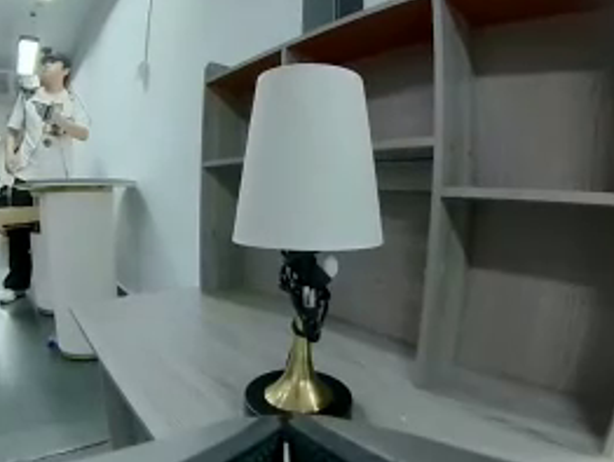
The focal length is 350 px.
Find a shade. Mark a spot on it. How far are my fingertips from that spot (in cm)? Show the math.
Where the fingertips would meet: at (260, 411), depth ≈ 10.7 cm
Shade: at (310, 162), depth ≈ 29.9 cm
Ahead = object depth − fingertip depth = 29.9 − 10.7 = 19.2 cm
Right of the fingertips ≈ 3.1 cm
Down from the fingertips ≈ -12.4 cm
Total distance = √(ahead² + right² + down²) = √(19.2² + 3.1² + (-12.4)²) = 23.1 cm
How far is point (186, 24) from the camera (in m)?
1.263
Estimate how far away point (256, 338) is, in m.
0.609
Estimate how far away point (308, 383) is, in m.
0.387
